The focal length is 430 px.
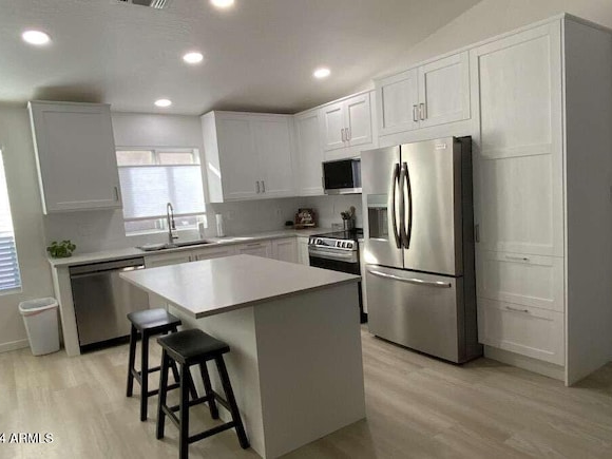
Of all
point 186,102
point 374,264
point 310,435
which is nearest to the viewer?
point 310,435

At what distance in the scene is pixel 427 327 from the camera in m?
3.36

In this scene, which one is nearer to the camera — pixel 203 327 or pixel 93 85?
pixel 203 327

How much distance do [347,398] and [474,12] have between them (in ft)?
10.9

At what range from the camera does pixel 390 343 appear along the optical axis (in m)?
3.79

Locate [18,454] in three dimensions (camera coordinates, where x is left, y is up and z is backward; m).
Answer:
(1.65, -1.29, -2.48)

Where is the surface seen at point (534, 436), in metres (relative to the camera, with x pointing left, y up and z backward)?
(-1.22, -1.11, -2.27)

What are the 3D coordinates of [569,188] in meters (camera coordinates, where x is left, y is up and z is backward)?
(-1.65, 0.26, -2.66)

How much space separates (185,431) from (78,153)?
3.09m

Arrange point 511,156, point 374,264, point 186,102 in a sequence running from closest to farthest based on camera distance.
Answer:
point 511,156 < point 374,264 < point 186,102

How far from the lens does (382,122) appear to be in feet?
12.4

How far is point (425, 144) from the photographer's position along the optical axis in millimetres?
3182

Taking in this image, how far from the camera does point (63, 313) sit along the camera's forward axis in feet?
13.1

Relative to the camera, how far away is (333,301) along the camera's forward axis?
2455 mm

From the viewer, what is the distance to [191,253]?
453 centimetres

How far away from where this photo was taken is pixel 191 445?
244 cm

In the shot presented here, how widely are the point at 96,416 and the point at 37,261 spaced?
2.24m

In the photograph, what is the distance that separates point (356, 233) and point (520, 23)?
2.36 m

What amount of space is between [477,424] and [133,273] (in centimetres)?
246

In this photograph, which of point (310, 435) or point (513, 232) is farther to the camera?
point (513, 232)

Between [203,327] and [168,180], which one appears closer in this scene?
[203,327]

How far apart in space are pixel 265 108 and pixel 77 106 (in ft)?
6.91

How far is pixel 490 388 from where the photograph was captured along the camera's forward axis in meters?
2.83
